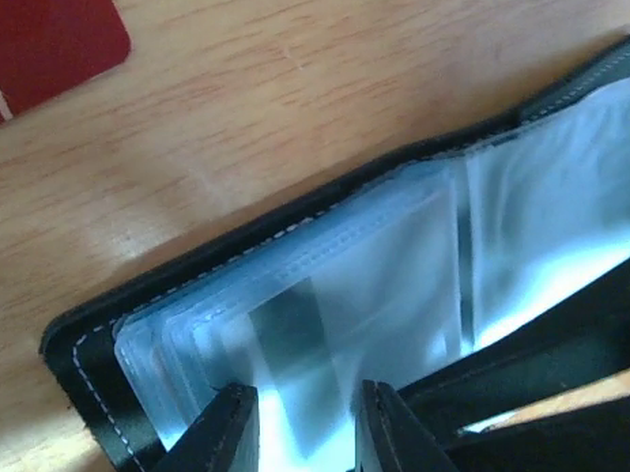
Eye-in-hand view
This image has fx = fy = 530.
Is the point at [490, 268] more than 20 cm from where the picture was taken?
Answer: no
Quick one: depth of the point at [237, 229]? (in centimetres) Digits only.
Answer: 9.5
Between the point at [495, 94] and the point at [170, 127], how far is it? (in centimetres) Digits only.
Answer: 7.6
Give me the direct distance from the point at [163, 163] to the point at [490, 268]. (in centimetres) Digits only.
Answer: 8.2
